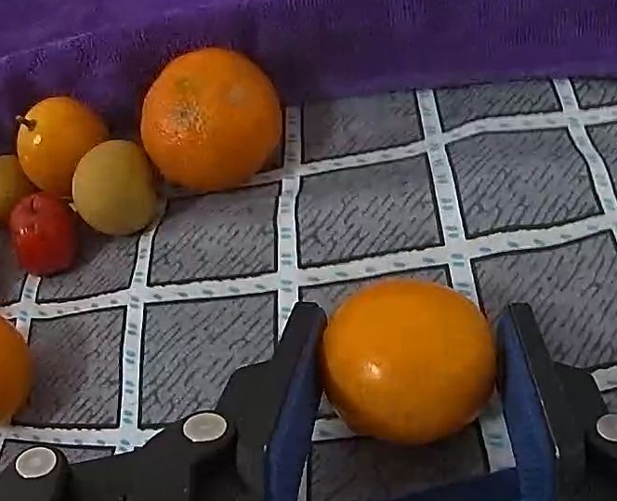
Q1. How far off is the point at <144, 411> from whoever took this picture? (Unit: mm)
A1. Depth: 133 millimetres.

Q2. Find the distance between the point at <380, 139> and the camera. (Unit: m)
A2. 0.165 metres from the camera.

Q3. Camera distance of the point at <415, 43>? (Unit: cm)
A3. I'd estimate 15.8 centimetres.

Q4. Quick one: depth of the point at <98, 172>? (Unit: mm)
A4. Approximately 156 millimetres.

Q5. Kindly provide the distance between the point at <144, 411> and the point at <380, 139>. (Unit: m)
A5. Around 0.100 metres, point to point.

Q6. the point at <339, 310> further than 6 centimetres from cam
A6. Yes

